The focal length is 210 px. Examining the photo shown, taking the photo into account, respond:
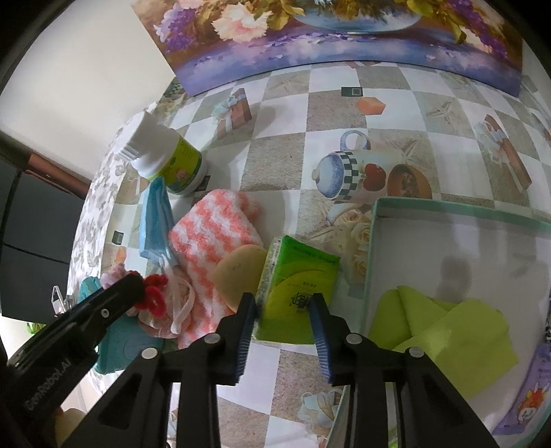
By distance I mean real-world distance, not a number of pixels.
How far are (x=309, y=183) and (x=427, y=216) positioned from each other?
10.2cm

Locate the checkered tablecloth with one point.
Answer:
[331,114]

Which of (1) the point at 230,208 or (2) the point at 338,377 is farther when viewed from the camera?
(1) the point at 230,208

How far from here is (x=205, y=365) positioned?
64mm

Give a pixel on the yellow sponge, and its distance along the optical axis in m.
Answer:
(238, 271), 0.138 m

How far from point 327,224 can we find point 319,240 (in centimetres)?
1.4

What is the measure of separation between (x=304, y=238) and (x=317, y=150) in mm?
87

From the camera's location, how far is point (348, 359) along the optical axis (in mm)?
71

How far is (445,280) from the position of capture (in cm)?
11.9

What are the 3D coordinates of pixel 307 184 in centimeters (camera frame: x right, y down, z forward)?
(2.4, -5.1, 17.9)

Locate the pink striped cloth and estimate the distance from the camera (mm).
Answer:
(214, 238), 165 mm

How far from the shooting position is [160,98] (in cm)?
30.8

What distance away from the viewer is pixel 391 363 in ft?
0.209

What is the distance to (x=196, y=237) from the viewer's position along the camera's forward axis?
0.165 metres

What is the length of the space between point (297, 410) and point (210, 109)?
38.8 cm

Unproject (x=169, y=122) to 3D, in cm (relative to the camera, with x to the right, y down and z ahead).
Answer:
(-20.2, -22.2, 30.4)

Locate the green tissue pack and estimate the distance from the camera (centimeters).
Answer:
(299, 279), 12.6 centimeters

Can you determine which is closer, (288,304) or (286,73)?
(288,304)

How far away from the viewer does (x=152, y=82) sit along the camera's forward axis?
1.103 ft

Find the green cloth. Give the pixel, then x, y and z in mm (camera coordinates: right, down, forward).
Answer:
[444, 331], at (112, 60, 101)

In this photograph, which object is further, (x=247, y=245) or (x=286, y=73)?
(x=286, y=73)

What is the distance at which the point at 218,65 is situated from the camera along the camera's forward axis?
0.795 ft

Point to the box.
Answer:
(374,248)
